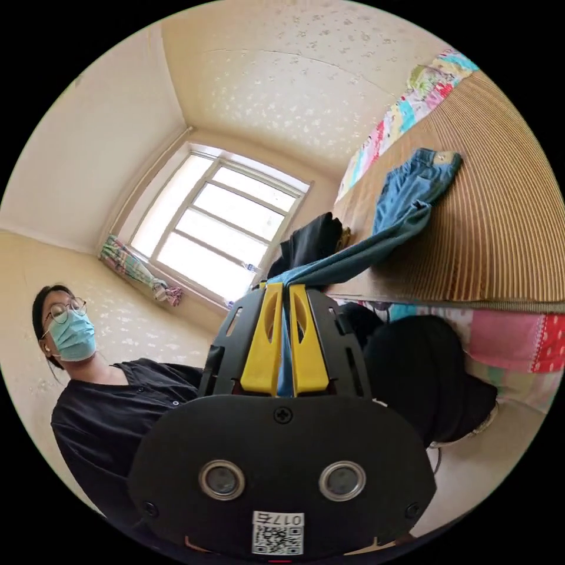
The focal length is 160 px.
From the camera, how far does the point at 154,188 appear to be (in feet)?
6.606

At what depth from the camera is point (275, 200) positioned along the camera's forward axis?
2.366 metres

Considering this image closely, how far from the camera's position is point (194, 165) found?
7.295ft

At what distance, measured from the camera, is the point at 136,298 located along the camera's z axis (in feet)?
5.146

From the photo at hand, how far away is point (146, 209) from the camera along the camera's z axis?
2109mm

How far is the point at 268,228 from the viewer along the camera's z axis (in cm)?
231.8

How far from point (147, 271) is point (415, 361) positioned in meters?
2.500

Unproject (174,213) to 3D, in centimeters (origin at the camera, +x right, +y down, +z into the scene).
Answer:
(-169.4, -117.7, 215.3)

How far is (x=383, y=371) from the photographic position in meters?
0.212

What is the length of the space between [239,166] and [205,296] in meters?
2.146

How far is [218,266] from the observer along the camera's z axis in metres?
2.205

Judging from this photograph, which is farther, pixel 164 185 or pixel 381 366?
pixel 164 185

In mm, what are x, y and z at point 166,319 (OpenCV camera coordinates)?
(-1305, 364, 1606)

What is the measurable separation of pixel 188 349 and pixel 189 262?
1.344 meters

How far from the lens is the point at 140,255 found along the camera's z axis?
204.3cm

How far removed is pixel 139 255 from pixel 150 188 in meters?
1.153

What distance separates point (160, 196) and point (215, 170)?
1.074 m

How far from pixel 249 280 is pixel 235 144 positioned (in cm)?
228.0

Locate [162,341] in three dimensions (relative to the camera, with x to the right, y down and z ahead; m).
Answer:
(-1.032, 0.467, 1.180)

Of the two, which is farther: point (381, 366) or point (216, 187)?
point (216, 187)

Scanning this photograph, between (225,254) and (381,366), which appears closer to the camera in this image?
(381,366)
